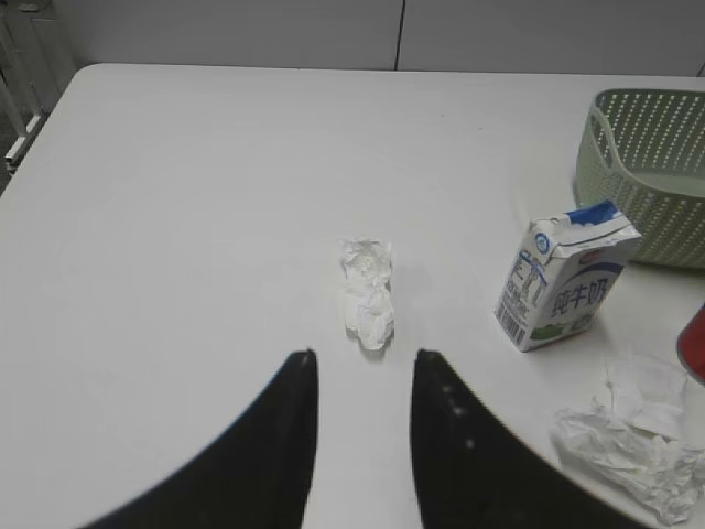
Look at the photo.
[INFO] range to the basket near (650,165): 53.3 centimetres
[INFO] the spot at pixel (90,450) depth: 32.6 centimetres
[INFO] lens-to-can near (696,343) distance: 37.8 centimetres
